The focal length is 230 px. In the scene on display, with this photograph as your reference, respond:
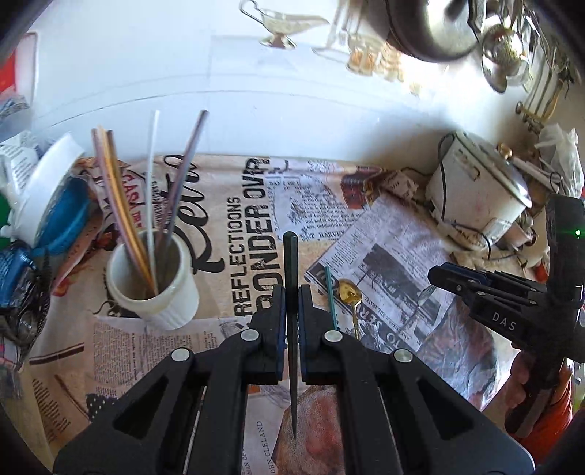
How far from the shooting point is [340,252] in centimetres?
35.5

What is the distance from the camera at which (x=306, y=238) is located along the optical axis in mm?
358

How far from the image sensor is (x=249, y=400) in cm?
19.7

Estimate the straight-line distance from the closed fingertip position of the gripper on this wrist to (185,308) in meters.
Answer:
0.152

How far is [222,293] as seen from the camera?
0.274 meters

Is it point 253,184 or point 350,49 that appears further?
point 253,184

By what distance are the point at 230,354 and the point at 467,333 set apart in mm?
434

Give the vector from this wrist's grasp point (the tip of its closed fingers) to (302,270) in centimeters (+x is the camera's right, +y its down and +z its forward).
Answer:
(1.3, 1.5, 19.0)

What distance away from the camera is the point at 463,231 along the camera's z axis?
0.392 meters

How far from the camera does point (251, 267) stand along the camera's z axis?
30.7cm

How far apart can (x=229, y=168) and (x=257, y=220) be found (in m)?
0.109

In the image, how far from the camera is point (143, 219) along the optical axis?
1.029 feet

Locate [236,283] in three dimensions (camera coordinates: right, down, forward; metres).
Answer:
(-0.076, 0.063, 0.287)

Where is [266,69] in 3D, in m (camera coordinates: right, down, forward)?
(-0.041, -0.253, 0.273)

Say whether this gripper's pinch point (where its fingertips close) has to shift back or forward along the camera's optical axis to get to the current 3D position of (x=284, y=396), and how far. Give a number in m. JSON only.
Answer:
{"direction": "forward", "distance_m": 0.077}

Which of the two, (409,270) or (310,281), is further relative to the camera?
(409,270)

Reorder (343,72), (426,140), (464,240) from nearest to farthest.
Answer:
(343,72), (464,240), (426,140)

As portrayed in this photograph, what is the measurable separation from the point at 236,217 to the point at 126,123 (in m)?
0.263

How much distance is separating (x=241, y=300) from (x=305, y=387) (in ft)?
0.443

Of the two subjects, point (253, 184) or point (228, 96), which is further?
point (253, 184)

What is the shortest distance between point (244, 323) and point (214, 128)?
0.308 meters

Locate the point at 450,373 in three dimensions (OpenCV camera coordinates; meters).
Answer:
(0.253, 0.223, 0.243)

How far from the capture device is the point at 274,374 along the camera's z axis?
61 millimetres

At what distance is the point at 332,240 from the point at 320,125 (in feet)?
0.689

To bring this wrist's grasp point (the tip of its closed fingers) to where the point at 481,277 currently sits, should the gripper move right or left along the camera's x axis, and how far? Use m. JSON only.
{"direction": "right", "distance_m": 0.166}

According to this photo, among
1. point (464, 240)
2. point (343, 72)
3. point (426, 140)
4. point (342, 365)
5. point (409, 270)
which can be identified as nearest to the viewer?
point (342, 365)

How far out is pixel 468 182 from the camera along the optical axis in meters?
0.349
